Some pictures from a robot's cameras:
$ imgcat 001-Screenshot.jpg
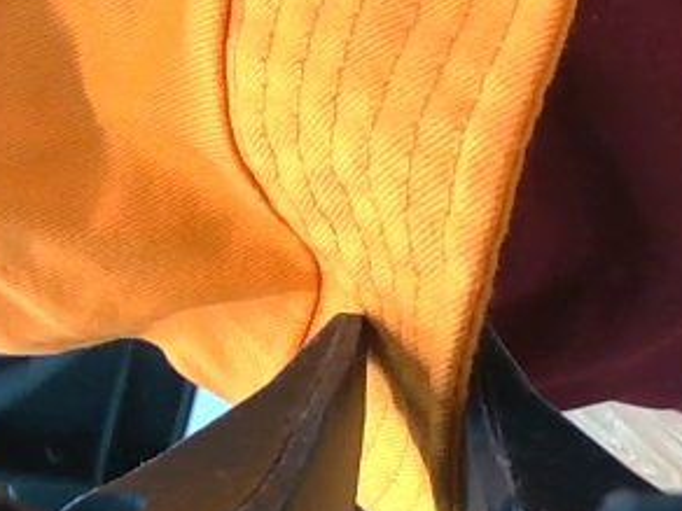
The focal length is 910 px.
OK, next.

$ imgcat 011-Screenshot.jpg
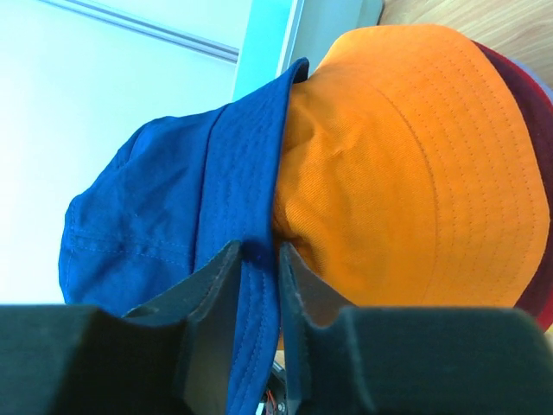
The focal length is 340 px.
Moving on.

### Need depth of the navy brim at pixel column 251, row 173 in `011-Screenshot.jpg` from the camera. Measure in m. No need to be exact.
It's about 0.15 m away.

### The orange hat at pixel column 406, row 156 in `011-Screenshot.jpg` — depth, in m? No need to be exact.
0.16 m from the camera.

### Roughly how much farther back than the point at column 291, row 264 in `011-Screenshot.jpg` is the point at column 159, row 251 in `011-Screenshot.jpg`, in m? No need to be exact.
My estimate is 0.05 m.

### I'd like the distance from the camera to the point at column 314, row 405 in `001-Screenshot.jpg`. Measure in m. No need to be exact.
Maybe 0.10 m.

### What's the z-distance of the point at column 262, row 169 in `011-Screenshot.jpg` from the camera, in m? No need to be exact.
That's 0.14 m.

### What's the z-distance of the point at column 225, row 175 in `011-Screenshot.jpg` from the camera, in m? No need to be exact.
Estimated at 0.15 m.

